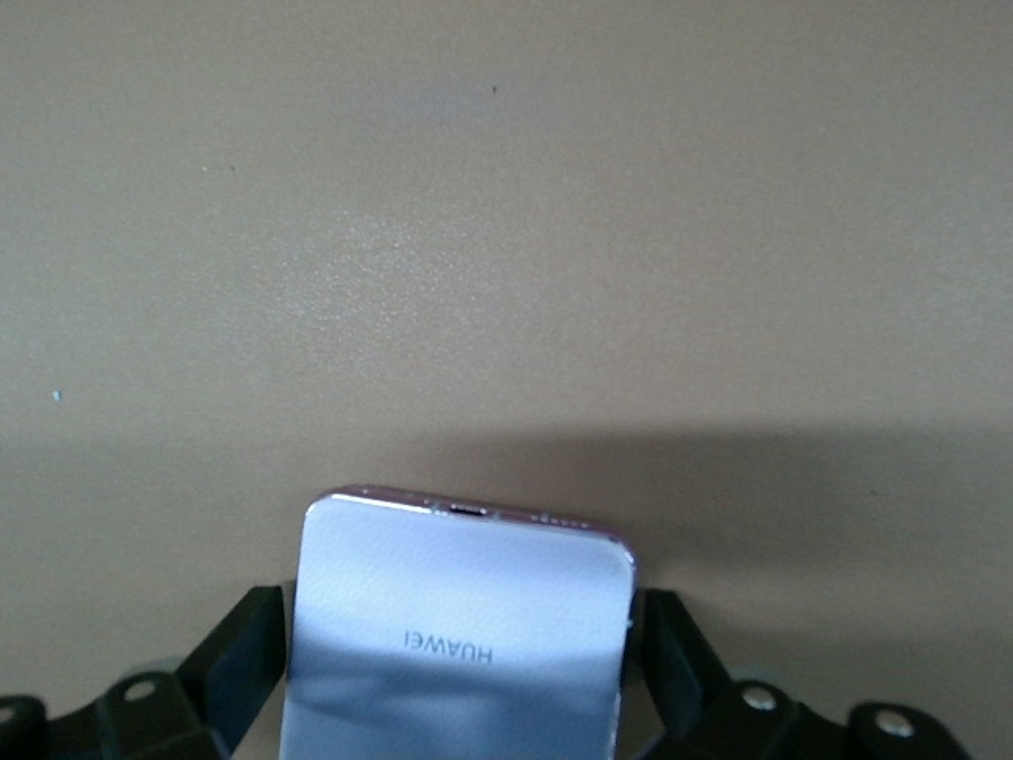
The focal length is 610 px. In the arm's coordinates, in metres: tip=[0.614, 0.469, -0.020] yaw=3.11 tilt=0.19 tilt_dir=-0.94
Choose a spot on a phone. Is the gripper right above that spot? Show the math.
Phone: at (459, 594)
Where the gripper would land: (470, 605)
Gap right in the image ≈ 0.004 m
Gap up in the image ≈ 0.013 m
Image right, in the arm's axes = (cos(yaw), sin(yaw)) = (cos(3.11), sin(3.11)) = (-1.000, 0.032)
Image up, in the arm's axes = (-sin(yaw), cos(yaw)) = (-0.032, -1.000)
Move = gap right × image right + gap up × image up = 0.004 × (-1.000, 0.032) + 0.013 × (-0.032, -1.000) = (-0.004, -0.013) m
Goal = tip + move = (0.614, 0.469) + (-0.004, -0.013) = (0.610, 0.456) m
Length of the move = √((-0.004)² + (-0.013)²) = 0.014 m
Lined up (within 0.02 m)? 0.014 < 0.02, so yes
